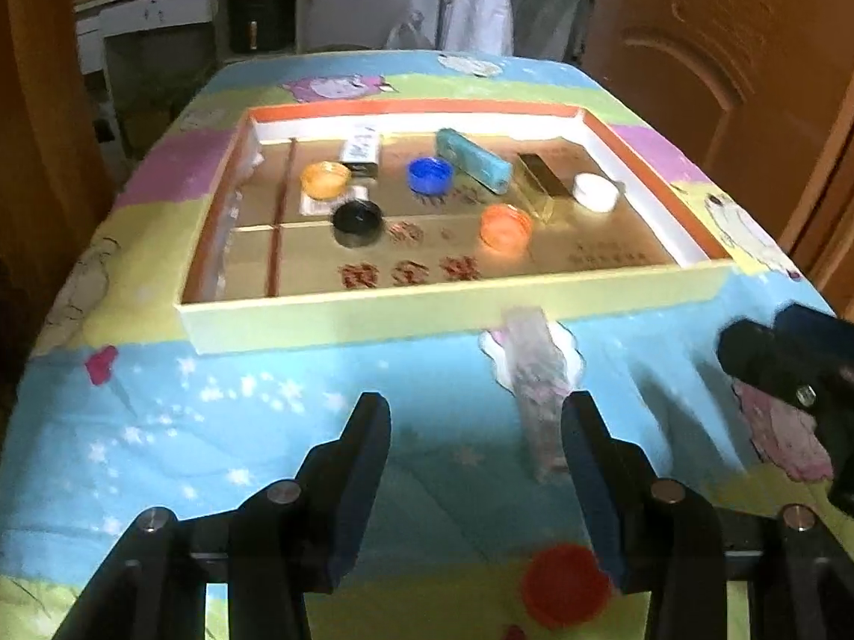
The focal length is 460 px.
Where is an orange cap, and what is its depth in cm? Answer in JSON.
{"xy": [504, 225], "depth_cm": 27.4}
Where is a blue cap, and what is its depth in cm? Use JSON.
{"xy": [429, 175], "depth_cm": 29.3}
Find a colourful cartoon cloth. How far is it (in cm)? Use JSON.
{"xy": [261, 435], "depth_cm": 16.5}
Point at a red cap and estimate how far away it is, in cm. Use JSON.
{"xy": [565, 585], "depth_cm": 12.9}
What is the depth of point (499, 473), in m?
0.170
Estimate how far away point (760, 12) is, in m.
0.533
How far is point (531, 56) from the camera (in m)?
1.611
